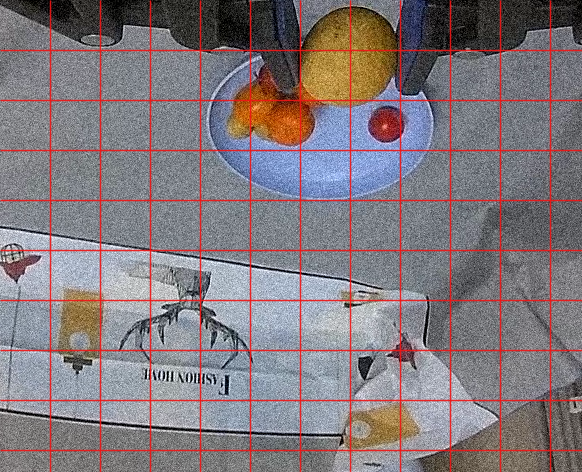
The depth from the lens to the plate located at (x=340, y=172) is 56.4 cm.
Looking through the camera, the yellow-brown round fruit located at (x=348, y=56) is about 12.4 cm away.
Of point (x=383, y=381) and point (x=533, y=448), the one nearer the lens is point (x=383, y=381).
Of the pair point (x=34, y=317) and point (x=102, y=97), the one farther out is point (x=34, y=317).
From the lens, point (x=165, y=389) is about 78.3 cm away.
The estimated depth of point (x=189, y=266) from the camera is 74.6 cm.
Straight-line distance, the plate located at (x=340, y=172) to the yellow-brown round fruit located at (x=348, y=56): 44.2 cm.
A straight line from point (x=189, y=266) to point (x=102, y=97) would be 29.9 cm long.
